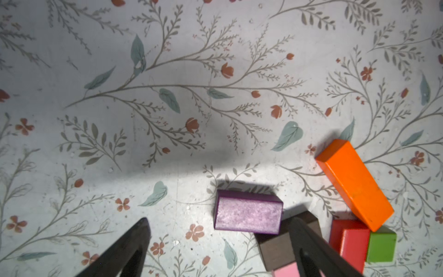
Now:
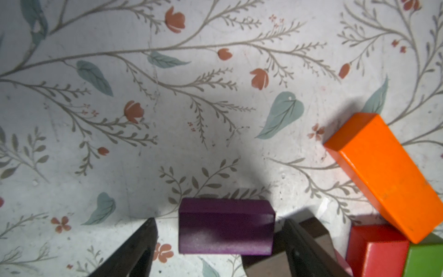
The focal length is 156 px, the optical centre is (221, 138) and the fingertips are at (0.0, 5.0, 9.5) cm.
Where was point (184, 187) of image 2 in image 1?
[219, 181]
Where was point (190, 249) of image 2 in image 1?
[223, 227]
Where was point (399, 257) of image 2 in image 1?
[364, 241]
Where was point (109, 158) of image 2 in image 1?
[169, 155]
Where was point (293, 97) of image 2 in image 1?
[296, 125]
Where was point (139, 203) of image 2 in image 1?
[184, 191]
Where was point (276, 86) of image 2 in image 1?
[286, 117]
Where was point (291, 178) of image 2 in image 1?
[293, 180]
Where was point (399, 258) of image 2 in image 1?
[364, 241]
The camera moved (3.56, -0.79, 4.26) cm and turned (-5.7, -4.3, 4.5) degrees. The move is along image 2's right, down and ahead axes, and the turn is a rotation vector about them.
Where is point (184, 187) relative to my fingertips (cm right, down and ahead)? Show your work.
In image 1: (219, 181)
Lens distortion: small
Without the rotation = (219, 181) rotated by (5.7, 4.3, -4.5) degrees = (233, 164)
Shift in x = 233 − 184 = 49 px
Pixels from centre = 233 − 221 = 12 px
Depth = (focal length × move right − pixels from centre × move ahead) ÷ shift = (156 × 3.56 − 12 × 4.26) ÷ 49 = (555.36 − 51.12) ÷ 49 = 504.24 ÷ 49 = 10.3 cm
Right of the camera ≈ -2.4 cm
Down from the camera ≈ 3.0 cm
From the fingertips = (right, down, depth) − fingertips = (-2.4, 3.0, 10.3) − (0.0, 5.0, 9.5) = (-2.4, -2.0, 0.8) cm
Would the fingertips close on that exact spot? no
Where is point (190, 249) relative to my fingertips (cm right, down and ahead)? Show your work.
In image 1: (223, 227)
Lens distortion: small
Without the rotation = (223, 227) rotated by (5.7, 4.3, -4.5) degrees = (240, 207)
Shift in x = 240 − 190 = 50 px
Pixels from centre = 240 − 221 = 19 px
Depth = (focal length × move right − pixels from centre × move ahead) ÷ shift = (156 × 3.56 − 19 × 4.26) ÷ 50 = (555.36 − 80.94) ÷ 50 = 474.42 ÷ 50 = 9.5 cm
Right of the camera ≈ -1.9 cm
Down from the camera ≈ 6.3 cm
From the fingertips = (right, down, depth) − fingertips = (-1.9, 6.3, 9.5) − (0.0, 5.0, 9.5) = (-1.9, 1.3, 0.0) cm
Would the fingertips close on that exact spot? maybe
